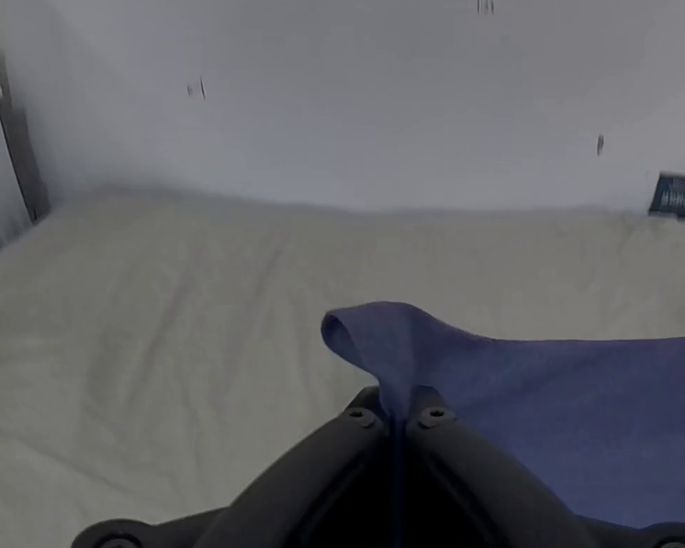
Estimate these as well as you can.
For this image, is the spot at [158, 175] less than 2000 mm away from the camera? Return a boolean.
True
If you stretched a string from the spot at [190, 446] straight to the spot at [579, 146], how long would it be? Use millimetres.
Close to 982 mm.
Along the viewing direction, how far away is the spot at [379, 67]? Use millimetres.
Looks like 762 mm.
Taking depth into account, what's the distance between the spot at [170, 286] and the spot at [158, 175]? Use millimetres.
Around 449 mm.
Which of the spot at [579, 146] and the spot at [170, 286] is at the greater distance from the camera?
The spot at [579, 146] is deeper.
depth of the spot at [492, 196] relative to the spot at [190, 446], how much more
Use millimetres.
Close to 469 mm.
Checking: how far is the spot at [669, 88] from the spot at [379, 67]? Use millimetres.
Close to 730 mm.
